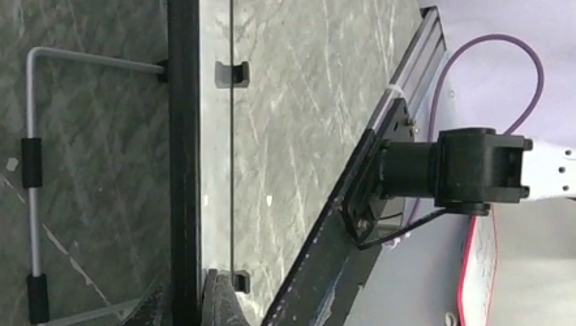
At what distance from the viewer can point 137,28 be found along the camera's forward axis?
358 millimetres

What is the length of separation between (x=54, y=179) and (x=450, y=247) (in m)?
0.753

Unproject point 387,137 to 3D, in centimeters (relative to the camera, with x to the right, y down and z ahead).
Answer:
(11.4, -2.8, 68.4)

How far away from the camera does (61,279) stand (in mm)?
304

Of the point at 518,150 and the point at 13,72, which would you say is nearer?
the point at 13,72

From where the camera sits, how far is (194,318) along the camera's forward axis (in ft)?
0.340

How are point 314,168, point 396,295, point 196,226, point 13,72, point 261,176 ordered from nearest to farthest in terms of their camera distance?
point 196,226, point 13,72, point 261,176, point 314,168, point 396,295

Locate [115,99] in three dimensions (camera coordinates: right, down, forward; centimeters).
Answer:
(-10.7, -3.9, 34.1)

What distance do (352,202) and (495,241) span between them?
0.761m

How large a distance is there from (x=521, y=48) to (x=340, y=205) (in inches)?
16.04

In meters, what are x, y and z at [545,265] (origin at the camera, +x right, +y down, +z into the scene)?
(0.583, 0.237, 1.342)

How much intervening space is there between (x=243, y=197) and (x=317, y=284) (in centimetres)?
15.2

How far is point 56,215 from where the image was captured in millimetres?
303

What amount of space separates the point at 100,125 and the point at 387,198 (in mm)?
417

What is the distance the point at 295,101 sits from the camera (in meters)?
0.523

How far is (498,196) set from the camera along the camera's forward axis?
57.8cm

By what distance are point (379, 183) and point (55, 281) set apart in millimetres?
429

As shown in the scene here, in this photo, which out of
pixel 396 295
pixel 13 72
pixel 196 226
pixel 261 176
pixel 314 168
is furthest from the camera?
pixel 396 295

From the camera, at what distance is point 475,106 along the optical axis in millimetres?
921

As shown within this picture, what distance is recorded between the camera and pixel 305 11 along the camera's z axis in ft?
1.760

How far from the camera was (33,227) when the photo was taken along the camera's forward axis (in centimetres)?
28.8

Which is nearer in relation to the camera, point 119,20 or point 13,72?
point 13,72

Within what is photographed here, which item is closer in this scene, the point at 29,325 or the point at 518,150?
the point at 29,325
